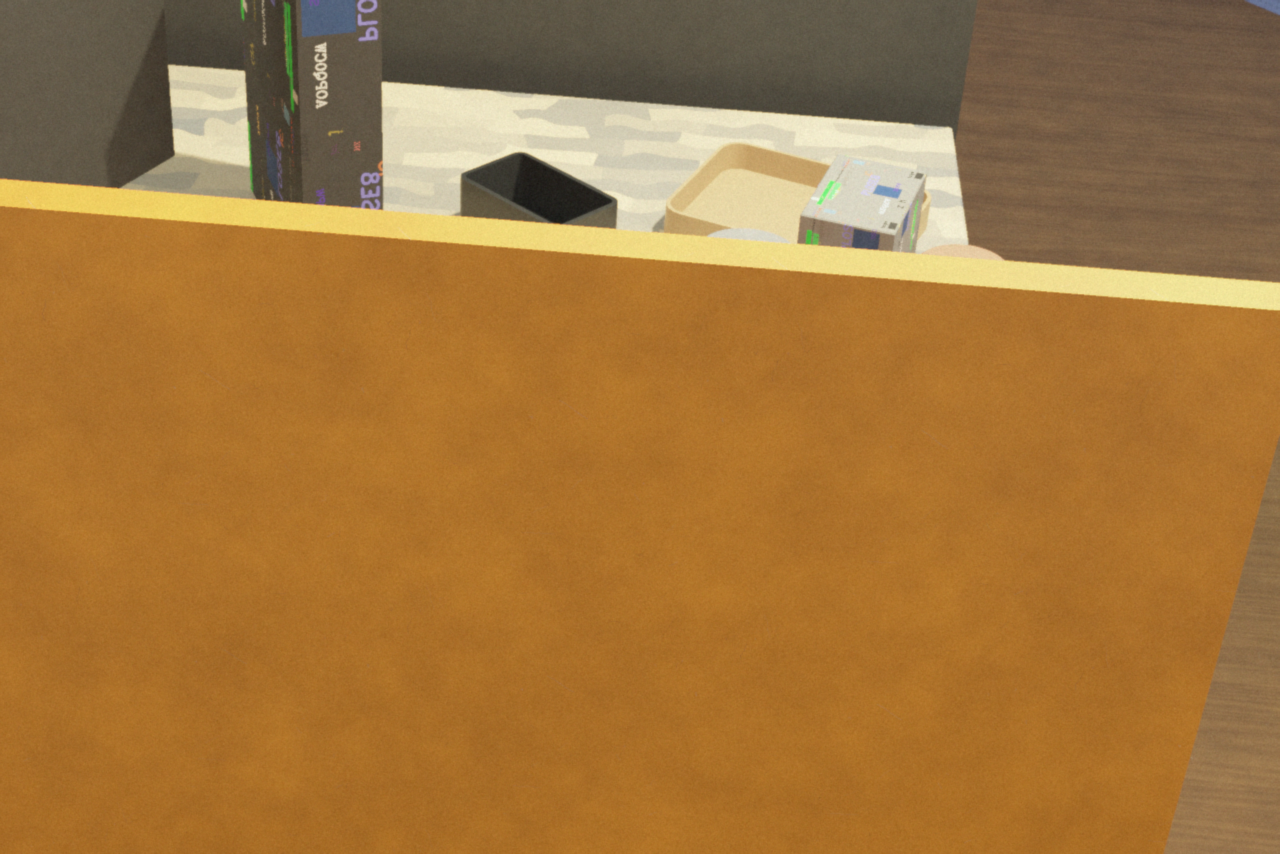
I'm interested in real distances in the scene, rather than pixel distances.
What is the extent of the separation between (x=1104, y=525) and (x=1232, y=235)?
2.967 meters

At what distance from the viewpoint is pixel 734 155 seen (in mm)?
1699

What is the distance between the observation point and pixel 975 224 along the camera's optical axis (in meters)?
3.601

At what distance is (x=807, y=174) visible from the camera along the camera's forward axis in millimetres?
1683

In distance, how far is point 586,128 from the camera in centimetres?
175.9

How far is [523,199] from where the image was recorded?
1.628m

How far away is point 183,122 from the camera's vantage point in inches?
67.88

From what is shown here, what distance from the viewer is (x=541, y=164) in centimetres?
159.7

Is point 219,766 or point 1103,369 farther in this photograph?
point 219,766

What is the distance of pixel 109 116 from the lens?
4.658 feet

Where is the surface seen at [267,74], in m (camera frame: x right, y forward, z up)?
(-0.266, 1.493, 0.252)

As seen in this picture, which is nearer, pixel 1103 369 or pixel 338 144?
pixel 1103 369

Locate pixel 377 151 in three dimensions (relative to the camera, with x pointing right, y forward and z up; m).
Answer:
(-0.181, 1.442, 0.190)

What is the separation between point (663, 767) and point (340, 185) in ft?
2.214

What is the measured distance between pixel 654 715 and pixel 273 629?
0.531 feet

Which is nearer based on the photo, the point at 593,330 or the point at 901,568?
the point at 593,330

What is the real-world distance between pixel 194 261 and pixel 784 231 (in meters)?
0.906

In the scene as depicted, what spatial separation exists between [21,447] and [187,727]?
0.151 m

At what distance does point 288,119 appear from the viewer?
1446mm

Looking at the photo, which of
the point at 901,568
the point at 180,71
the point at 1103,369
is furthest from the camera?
the point at 180,71

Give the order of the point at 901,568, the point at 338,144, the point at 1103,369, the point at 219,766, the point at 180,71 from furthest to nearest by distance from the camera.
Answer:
the point at 180,71 > the point at 338,144 > the point at 219,766 > the point at 901,568 > the point at 1103,369

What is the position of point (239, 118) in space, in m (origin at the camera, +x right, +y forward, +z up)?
(-0.333, 1.736, 0.257)

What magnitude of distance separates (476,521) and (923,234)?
34.83 inches
